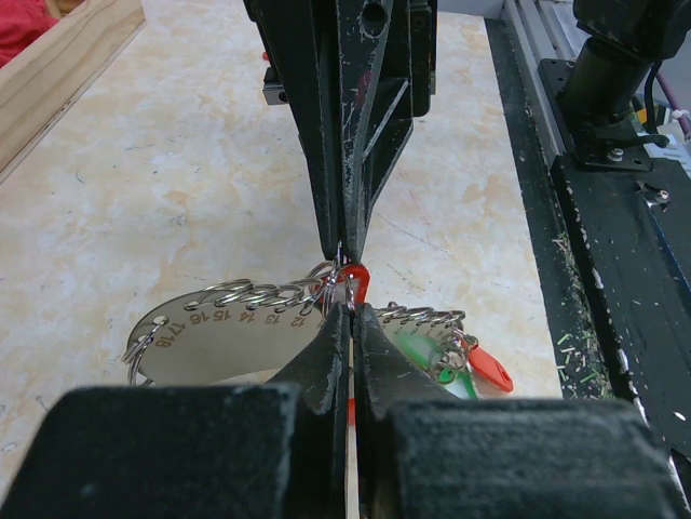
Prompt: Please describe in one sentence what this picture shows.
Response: Black gripper jaws in the foreground and another black gripper above meet over a numbered metal plate fitted with metal rings and red and green tags, on a pale marbled surface.

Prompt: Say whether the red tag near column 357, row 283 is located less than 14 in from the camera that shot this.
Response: yes

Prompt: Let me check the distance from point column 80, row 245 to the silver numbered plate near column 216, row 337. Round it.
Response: 8 in

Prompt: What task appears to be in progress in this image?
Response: Two robotic grippers appear to be handling a ring or tag on a metal key holder.

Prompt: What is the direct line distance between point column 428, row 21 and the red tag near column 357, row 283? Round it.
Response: 4 in

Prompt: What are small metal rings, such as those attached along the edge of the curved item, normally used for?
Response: They are normally used for holding keys or tags together.

